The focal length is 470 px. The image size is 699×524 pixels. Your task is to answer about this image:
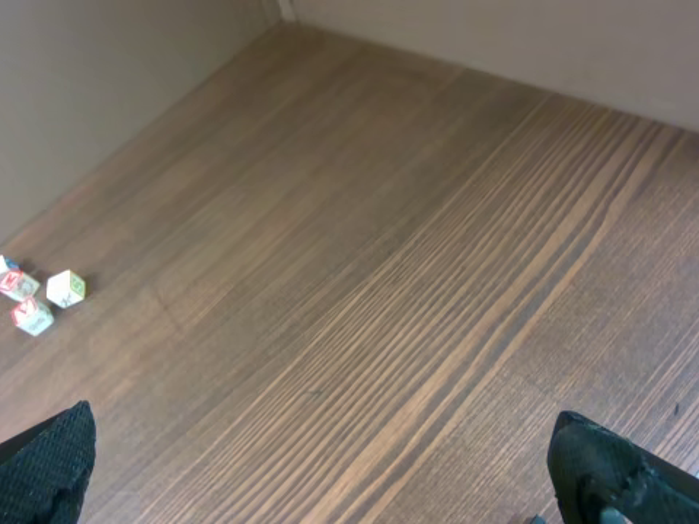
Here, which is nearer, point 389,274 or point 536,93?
point 389,274

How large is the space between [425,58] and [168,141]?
0.40 m

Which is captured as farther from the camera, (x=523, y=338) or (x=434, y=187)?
(x=434, y=187)

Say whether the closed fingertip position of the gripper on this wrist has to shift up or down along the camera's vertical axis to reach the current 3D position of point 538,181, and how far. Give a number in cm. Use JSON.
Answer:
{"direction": "up", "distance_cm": 11.8}

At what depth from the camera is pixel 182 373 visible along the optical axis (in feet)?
1.54

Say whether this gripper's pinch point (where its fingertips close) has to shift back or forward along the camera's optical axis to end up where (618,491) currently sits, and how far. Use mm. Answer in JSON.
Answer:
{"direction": "back", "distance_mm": 18}

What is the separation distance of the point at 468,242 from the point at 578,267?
100mm

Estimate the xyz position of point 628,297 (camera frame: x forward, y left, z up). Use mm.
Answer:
(408, -233, -30)

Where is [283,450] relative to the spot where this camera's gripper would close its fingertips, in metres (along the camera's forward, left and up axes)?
(0.307, 0.051, -0.127)

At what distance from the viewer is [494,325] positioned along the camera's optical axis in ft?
1.38

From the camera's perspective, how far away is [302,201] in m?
0.56

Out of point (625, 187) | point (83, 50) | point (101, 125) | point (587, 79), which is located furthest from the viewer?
point (101, 125)

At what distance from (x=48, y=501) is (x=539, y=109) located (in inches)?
23.16

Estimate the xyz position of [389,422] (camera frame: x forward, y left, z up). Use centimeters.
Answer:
(39.5, -3.3, -13.3)

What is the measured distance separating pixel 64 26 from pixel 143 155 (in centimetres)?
19.2

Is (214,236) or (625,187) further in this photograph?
(214,236)

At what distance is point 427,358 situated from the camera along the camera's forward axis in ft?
1.37

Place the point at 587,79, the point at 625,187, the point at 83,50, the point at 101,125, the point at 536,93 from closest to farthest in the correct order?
the point at 625,187, the point at 587,79, the point at 536,93, the point at 83,50, the point at 101,125

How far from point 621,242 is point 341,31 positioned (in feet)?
1.77

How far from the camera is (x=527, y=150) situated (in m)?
0.52

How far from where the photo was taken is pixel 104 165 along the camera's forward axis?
2.351ft

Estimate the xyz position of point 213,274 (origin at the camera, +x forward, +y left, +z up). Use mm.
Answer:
(533, 156, -14)

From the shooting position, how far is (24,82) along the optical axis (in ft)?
1.95

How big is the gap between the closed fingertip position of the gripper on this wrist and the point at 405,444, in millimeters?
313

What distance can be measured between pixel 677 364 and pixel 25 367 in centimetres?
64.7

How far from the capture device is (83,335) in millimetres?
531

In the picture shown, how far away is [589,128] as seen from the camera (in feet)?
1.71
